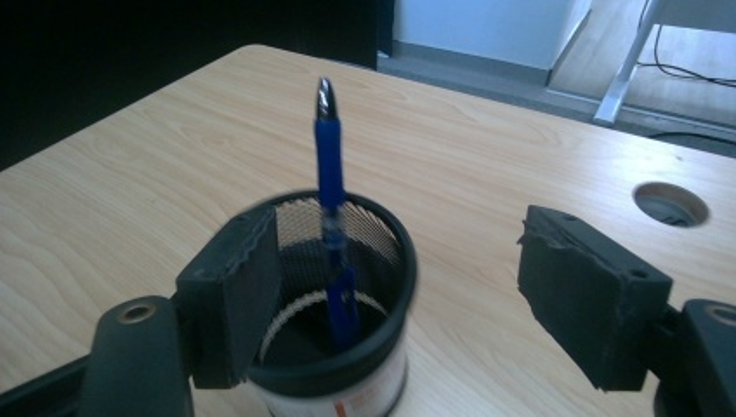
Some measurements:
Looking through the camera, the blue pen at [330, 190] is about 0.16 meters away.
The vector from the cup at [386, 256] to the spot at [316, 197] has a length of 0.04 meters.
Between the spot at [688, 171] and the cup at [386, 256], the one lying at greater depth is the spot at [688, 171].
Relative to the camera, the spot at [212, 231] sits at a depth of 0.30 meters.
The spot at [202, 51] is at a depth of 1.01 meters.
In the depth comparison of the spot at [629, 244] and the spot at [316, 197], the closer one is the spot at [316, 197].
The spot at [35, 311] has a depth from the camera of 0.26 meters.
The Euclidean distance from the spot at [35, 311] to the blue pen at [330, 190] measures 0.25 meters.
